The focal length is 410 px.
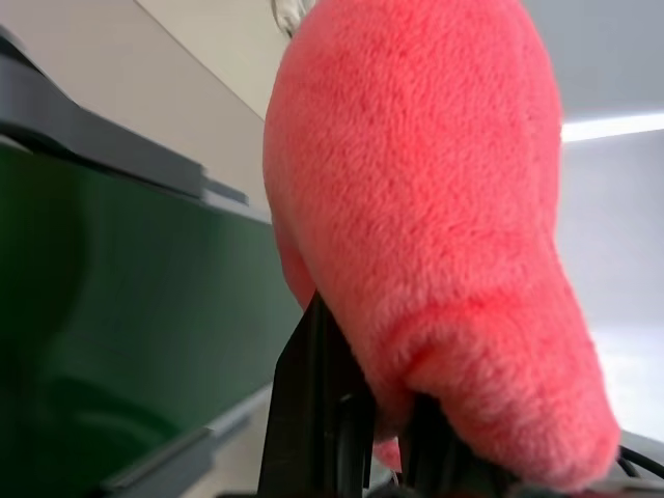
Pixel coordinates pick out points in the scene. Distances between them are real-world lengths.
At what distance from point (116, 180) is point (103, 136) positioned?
1.1cm

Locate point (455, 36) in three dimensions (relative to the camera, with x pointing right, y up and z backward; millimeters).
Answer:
(18, 32, -61)

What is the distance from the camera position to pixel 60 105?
0.091 meters

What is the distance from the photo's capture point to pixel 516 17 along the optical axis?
6.3cm

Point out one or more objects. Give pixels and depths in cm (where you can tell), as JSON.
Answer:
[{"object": "toy", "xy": [415, 208], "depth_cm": 5.5}, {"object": "green belt", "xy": [105, 332]}]

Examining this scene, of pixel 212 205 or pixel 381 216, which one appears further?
pixel 212 205

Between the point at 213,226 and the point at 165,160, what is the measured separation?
3.1 centimetres

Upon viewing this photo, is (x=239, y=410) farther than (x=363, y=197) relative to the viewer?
Yes

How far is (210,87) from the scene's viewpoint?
1.002 feet

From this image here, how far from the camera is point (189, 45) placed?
28.2 centimetres

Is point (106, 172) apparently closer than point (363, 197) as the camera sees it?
No

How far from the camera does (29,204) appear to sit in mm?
85

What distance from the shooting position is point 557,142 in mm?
67

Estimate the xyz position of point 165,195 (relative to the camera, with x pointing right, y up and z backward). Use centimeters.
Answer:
(-5.1, 1.7, -12.6)

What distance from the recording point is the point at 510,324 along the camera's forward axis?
0.169 ft

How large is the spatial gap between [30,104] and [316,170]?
2.62 inches

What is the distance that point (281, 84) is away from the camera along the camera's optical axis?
7.1 cm
